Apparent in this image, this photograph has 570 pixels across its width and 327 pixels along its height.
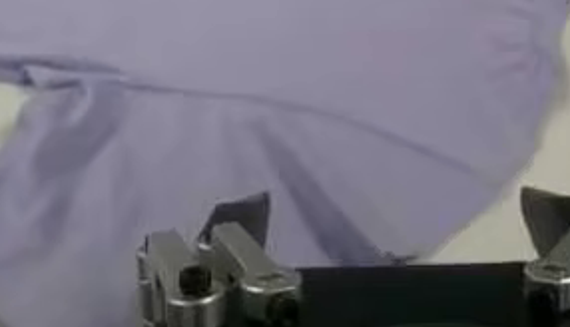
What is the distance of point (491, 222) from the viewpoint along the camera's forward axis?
0.885 ft

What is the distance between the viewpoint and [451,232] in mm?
265

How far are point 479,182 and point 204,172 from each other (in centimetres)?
11.9

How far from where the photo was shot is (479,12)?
1.389 ft

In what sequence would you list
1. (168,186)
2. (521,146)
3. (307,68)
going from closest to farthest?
(168,186) → (521,146) → (307,68)

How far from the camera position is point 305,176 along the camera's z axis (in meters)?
0.287

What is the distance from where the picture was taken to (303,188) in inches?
11.08

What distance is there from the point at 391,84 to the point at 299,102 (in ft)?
0.173

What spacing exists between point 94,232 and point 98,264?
16mm

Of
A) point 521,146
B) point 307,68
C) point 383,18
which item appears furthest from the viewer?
point 383,18

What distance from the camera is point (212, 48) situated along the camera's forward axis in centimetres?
36.8

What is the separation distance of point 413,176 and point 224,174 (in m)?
0.081

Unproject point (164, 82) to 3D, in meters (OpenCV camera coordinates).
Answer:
(-0.057, -0.040, 0.338)

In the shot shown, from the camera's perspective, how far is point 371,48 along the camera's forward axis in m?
0.378

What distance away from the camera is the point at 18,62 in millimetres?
345

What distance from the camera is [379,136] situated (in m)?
0.312

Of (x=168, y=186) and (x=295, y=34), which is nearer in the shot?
(x=168, y=186)

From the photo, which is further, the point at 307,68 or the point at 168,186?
the point at 307,68

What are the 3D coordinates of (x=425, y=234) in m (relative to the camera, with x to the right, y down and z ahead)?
(0.057, 0.028, 0.263)

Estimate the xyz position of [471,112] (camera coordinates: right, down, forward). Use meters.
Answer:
(0.096, -0.026, 0.330)

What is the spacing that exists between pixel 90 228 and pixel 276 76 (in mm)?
129

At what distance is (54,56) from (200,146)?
0.101 m
